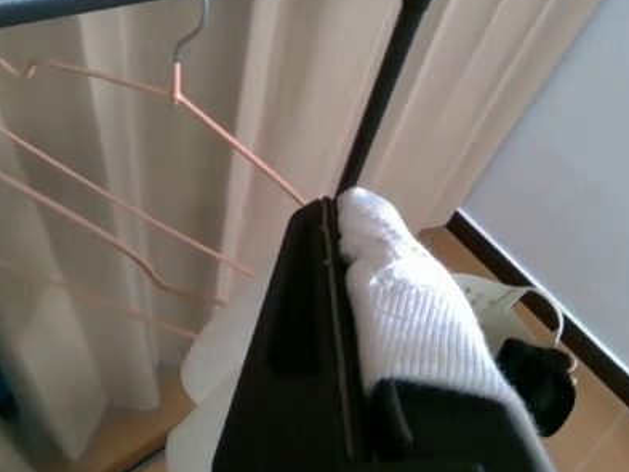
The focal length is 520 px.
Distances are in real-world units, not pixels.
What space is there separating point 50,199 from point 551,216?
1.35 m

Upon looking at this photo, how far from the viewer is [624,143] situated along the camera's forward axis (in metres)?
1.29

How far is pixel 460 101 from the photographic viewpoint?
1.17 m

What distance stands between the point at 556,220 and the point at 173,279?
3.645 feet

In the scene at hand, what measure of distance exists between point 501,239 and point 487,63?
74.0cm

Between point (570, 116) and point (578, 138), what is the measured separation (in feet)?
0.21

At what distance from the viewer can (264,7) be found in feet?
1.90

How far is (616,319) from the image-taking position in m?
1.50

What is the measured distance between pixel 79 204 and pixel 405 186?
903mm

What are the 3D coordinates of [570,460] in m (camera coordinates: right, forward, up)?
(0.703, 1.437, -0.616)

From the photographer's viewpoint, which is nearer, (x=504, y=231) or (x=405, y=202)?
(x=405, y=202)

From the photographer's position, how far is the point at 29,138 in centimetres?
56.9

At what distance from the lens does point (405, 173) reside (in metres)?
1.30

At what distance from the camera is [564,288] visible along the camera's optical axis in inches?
62.92

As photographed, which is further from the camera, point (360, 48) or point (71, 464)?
point (71, 464)

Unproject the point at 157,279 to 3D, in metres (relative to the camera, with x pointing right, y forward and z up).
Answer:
(-0.277, 0.915, -0.076)

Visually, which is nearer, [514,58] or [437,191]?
[514,58]

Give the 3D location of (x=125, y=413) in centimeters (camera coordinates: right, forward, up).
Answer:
(-45.7, 124.3, -43.0)

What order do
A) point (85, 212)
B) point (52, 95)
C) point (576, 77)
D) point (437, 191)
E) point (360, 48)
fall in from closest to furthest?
point (52, 95) → point (85, 212) → point (360, 48) → point (576, 77) → point (437, 191)

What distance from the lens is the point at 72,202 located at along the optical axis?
651 millimetres

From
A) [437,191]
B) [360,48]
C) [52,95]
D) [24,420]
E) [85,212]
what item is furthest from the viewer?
[437,191]

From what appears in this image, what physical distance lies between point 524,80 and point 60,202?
3.781 ft

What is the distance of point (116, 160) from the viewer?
2.073 ft
